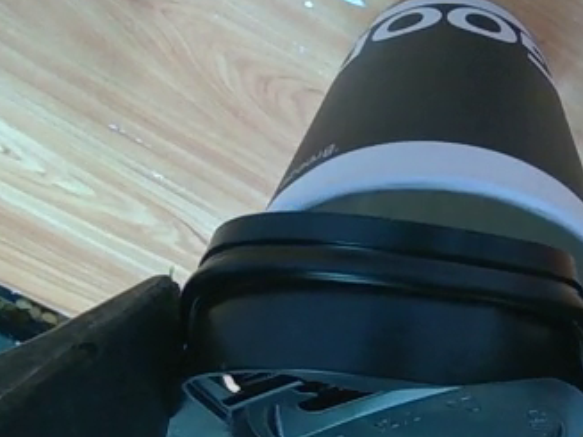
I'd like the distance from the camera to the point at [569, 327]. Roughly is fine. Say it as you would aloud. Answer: Twelve centimetres
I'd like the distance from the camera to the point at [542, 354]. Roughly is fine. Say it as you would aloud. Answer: Twelve centimetres
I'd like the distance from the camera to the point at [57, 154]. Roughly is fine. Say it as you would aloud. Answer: Thirty centimetres
